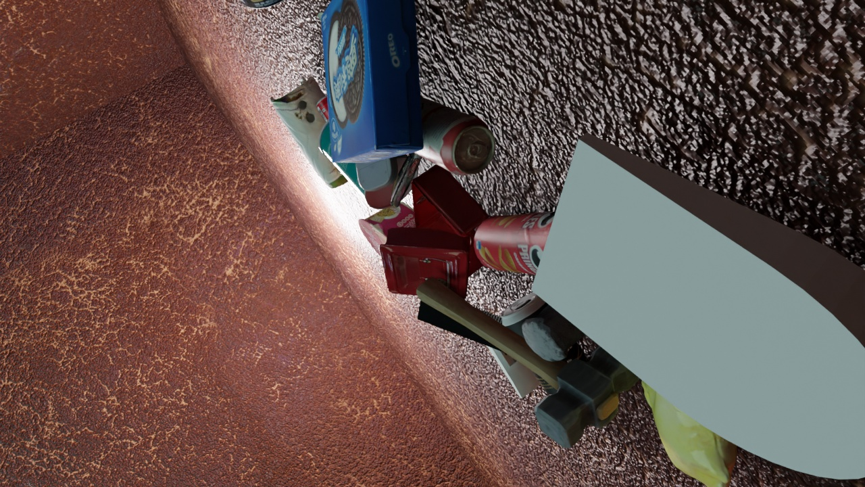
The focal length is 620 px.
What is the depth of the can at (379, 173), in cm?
100.0
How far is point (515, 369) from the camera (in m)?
1.024
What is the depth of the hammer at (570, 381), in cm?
75.4
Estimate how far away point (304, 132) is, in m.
1.142
